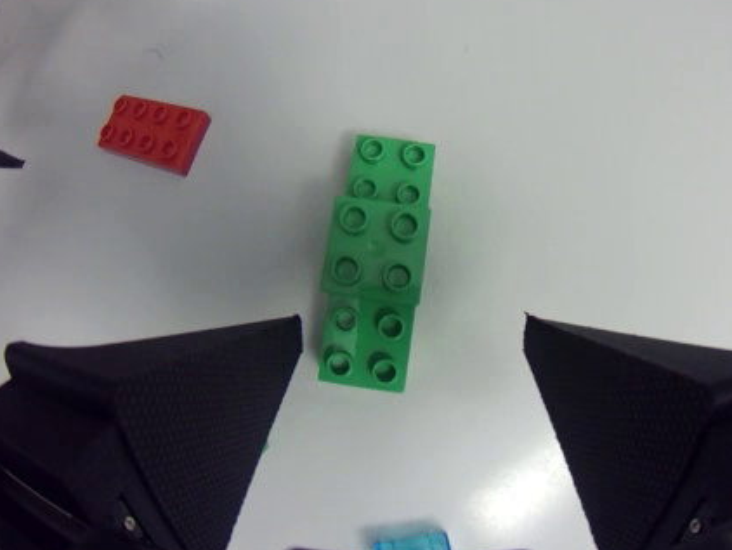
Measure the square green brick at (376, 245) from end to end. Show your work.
True size ~ 3.1 cm
Opposite edges: (369, 298), (382, 201)
Size in the image = sqrt((382 - 369)**2 + (298 - 201)**2) = 98 px
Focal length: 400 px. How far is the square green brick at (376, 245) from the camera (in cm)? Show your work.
Distance = focal length * true size / size in the image = 400 * 3.1 / 98 = 12.7 cm
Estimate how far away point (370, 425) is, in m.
0.145
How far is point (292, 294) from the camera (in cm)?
15.5
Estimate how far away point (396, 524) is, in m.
0.135
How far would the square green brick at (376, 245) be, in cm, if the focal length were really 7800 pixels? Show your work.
Distance = focal length * true size / size in the image = 7800 * 3.1 / 98 = 246.7 cm
